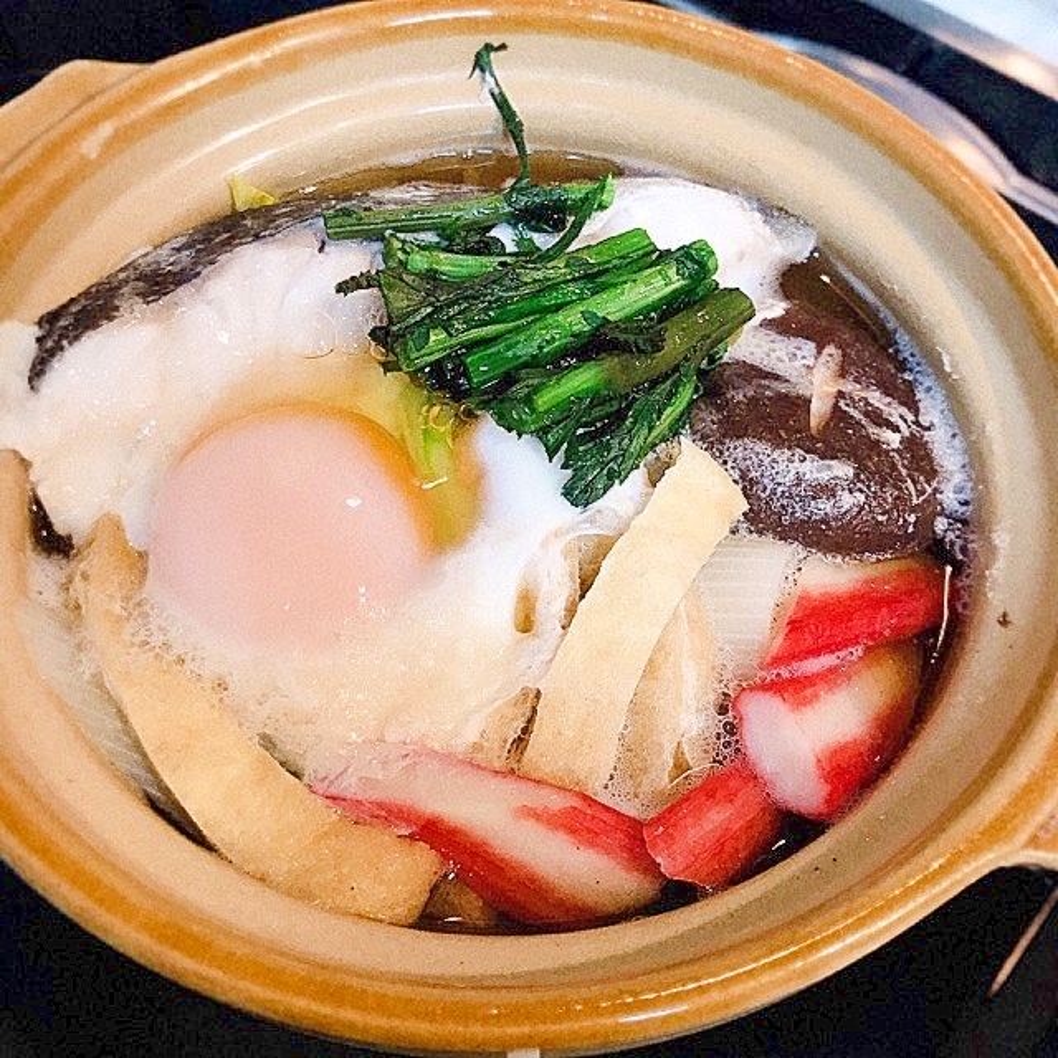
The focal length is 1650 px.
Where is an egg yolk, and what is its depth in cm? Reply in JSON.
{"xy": [288, 528], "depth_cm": 24.7}
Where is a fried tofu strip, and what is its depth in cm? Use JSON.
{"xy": [238, 764], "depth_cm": 23.2}
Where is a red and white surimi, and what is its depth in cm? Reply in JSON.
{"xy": [503, 832], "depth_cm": 23.2}
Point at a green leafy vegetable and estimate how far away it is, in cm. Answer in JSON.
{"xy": [546, 316], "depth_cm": 25.3}
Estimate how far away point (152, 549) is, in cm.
24.8
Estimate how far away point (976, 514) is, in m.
0.256
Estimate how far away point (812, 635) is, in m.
0.251
